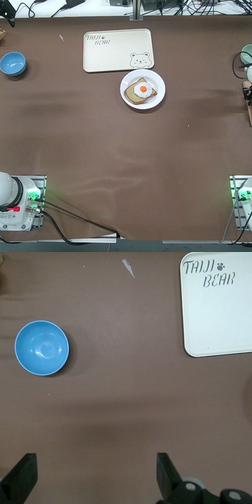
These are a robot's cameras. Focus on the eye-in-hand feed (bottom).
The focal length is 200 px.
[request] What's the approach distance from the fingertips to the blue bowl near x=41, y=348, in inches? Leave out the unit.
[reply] 15.1
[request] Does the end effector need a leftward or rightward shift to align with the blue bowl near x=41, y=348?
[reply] left
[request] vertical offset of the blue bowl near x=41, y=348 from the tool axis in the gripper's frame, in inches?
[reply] 4.5 up
